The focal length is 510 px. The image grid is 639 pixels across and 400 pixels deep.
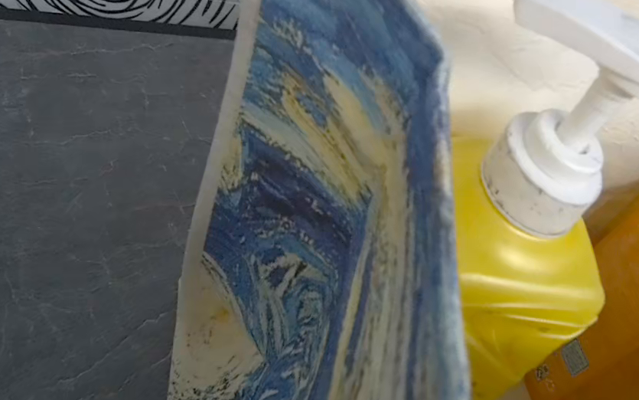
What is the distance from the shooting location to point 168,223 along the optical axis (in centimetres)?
38.4

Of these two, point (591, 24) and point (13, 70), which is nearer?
point (591, 24)

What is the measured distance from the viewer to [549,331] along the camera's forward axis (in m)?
0.17

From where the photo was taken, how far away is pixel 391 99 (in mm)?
97

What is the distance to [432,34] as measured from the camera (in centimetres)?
8.7

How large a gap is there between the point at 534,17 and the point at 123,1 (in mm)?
465

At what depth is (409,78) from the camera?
0.09m

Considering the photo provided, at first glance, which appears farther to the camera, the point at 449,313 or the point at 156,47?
the point at 156,47

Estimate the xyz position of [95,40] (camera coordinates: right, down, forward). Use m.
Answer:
(-0.177, -0.125, 0.457)

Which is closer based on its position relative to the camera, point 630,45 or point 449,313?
point 449,313

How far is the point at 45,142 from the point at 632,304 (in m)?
0.39

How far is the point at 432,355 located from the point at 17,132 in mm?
396

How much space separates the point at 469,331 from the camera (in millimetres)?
168

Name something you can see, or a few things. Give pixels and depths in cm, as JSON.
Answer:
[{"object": "yellow white-pump bottle", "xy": [521, 280], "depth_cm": 15.4}]

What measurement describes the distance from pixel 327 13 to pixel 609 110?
8.0 cm

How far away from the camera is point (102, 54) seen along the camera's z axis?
451mm

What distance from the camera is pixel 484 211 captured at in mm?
157

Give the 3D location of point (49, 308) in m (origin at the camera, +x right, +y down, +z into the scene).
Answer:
(-0.147, 0.055, 0.339)
